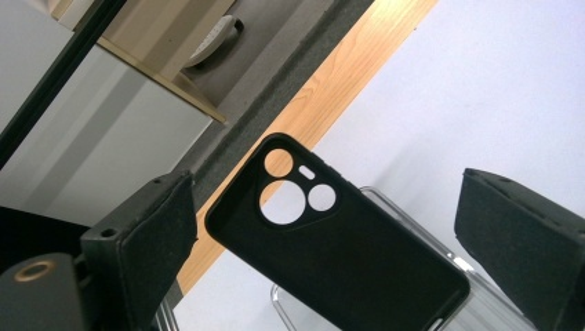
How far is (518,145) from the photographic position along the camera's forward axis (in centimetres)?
21.8

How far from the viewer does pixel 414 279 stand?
196mm

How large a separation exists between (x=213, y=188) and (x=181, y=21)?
2.264 feet

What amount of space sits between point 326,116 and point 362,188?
11.2 centimetres

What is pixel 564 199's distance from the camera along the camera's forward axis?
19.2 cm

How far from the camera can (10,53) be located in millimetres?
881

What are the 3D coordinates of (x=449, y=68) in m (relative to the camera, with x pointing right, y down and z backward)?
(0.141, -0.088, -0.269)

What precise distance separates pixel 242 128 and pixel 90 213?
76.1 cm

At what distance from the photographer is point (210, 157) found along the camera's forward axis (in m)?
1.446

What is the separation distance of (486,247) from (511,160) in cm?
17.1

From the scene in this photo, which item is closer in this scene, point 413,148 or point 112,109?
point 413,148

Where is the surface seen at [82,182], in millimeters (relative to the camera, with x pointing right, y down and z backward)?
(-863, 71, -1213)

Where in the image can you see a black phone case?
(345,262)

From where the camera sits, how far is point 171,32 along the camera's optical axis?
112.6cm

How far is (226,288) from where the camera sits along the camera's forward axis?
1.030 ft

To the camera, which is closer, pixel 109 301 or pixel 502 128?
pixel 109 301

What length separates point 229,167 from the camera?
4.403 feet

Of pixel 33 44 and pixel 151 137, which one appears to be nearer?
pixel 33 44
